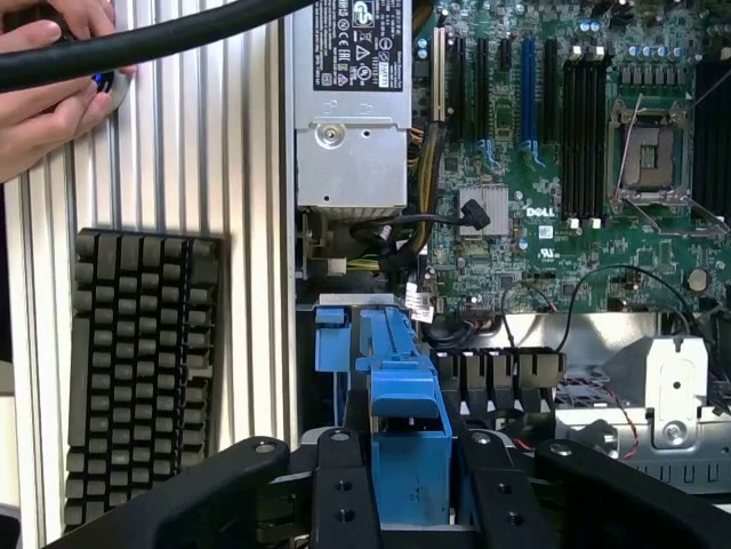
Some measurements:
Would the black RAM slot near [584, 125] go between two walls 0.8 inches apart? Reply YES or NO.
NO
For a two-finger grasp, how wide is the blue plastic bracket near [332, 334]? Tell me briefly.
I'd say 0.8 inches.
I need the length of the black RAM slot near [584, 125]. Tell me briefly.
Looks like 5.6 inches.
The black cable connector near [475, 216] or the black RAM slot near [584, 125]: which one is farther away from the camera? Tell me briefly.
The black RAM slot is deeper.
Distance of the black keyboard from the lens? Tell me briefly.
Maybe 15.4 inches.
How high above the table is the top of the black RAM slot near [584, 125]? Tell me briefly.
It reaches 0.6 inches.
